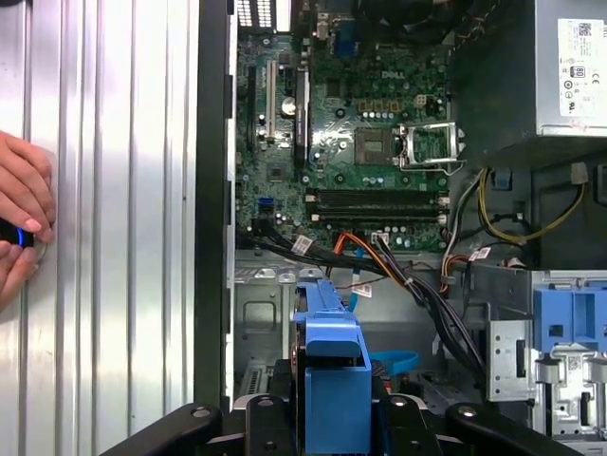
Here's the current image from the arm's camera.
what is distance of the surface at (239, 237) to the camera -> The depth is 39.9 centimetres.
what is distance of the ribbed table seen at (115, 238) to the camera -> The depth is 43.2 centimetres.
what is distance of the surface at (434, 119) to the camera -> The depth is 43.3 centimetres.
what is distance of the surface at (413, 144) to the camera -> The depth is 43.2 centimetres.
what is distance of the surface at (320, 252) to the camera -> The depth is 35.5 centimetres.
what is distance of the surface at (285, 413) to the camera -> The depth is 10.6 centimetres.
